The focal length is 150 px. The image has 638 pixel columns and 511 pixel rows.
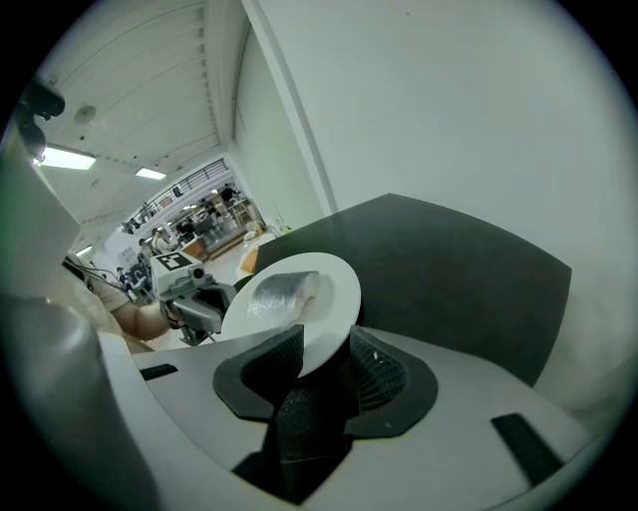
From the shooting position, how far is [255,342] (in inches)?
3.02

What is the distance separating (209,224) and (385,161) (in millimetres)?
4774

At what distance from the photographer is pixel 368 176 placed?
1.371 feet

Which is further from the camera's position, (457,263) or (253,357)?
(457,263)

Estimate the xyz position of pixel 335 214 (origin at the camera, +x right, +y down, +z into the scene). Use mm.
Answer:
(22, -96, 335)

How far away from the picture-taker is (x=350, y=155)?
42.6 centimetres

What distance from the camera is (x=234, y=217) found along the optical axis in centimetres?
391.7

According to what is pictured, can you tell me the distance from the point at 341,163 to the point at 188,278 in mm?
543

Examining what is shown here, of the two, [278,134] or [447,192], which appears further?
[278,134]

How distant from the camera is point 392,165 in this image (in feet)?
1.075

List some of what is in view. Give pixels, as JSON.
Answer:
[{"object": "black fridge", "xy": [469, 268]}, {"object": "white plate", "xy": [339, 299]}]

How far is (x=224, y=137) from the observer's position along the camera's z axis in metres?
2.538

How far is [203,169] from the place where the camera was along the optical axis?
11.027 feet

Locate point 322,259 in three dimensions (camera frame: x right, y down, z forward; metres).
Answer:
(-0.004, 0.004, 0.169)

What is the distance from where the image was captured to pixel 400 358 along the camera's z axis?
62mm

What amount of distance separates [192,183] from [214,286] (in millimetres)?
5355

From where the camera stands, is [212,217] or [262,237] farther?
[212,217]

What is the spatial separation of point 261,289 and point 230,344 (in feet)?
0.250
